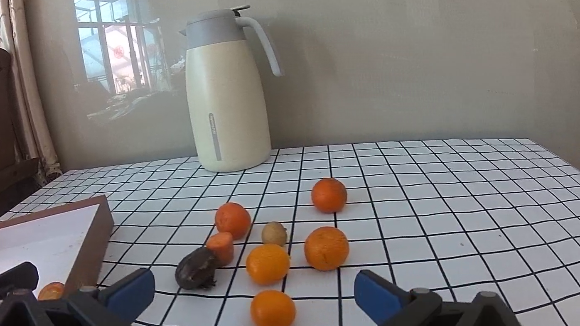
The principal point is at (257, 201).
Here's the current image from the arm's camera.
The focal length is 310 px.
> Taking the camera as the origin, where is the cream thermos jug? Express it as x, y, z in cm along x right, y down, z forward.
(-4.8, -16.6, 46.1)
